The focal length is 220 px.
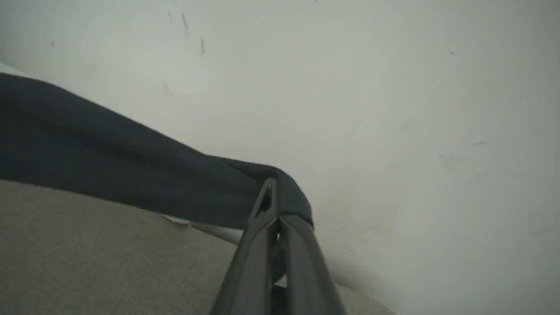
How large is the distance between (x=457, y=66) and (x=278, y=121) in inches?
6.00

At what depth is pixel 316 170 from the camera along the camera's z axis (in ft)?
0.823

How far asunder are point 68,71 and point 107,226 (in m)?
0.187

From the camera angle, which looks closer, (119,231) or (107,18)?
(107,18)

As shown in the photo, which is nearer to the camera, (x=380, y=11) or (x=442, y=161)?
(x=380, y=11)

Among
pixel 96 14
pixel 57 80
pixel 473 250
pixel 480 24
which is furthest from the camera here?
pixel 473 250

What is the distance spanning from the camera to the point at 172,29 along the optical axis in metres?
0.183

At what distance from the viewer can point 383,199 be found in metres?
0.259

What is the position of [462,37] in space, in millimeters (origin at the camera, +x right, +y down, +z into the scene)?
(130, -83, 146)

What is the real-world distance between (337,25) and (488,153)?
18.5 cm

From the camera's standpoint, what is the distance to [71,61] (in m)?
0.223

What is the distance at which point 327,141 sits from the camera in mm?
223

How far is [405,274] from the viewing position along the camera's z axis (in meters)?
0.357

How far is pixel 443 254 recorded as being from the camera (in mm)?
304

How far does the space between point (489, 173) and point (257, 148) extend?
23.9cm

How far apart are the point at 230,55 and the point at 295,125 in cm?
8.8

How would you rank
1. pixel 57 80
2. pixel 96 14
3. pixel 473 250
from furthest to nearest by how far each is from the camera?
pixel 473 250 > pixel 57 80 > pixel 96 14

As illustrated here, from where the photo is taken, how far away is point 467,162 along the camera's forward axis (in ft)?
0.676

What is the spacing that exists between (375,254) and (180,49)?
0.376 m

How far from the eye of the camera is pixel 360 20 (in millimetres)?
153

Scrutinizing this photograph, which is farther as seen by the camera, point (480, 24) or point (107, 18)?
point (107, 18)

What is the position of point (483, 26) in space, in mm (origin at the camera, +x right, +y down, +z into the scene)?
(140, -88, 139)

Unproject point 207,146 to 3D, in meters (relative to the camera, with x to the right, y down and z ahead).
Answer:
(-0.085, -0.011, 0.263)
